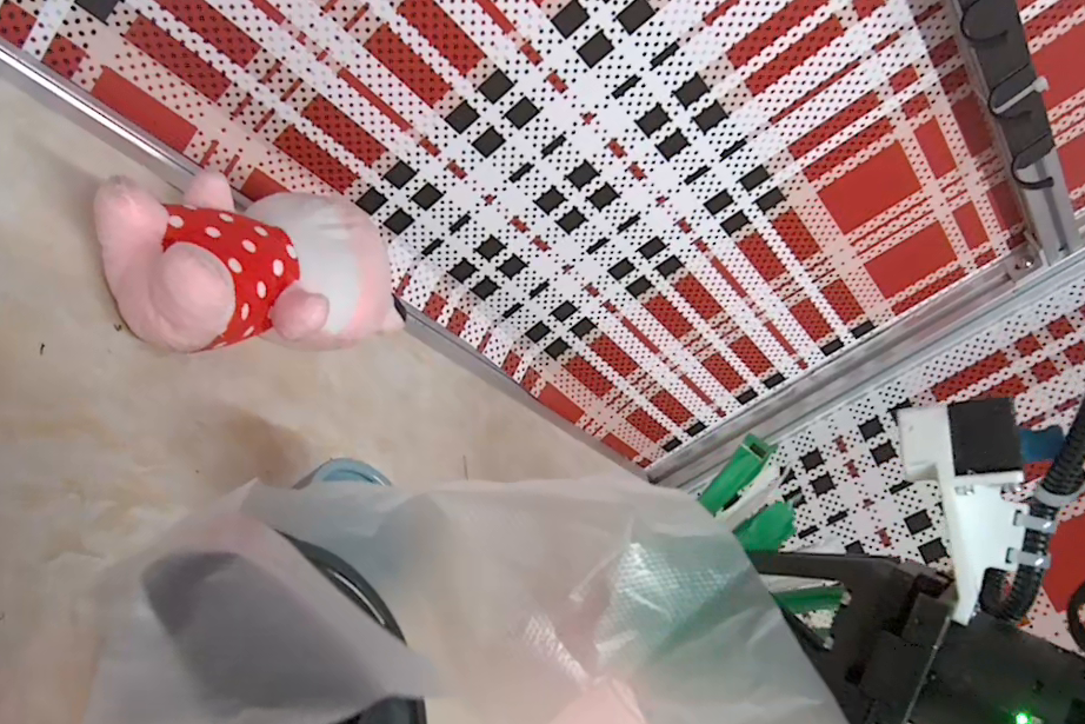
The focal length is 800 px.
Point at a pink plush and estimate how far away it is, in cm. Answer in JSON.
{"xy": [220, 274], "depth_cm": 39.0}
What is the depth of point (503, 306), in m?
0.756
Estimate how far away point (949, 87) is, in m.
0.613
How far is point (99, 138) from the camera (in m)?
0.517
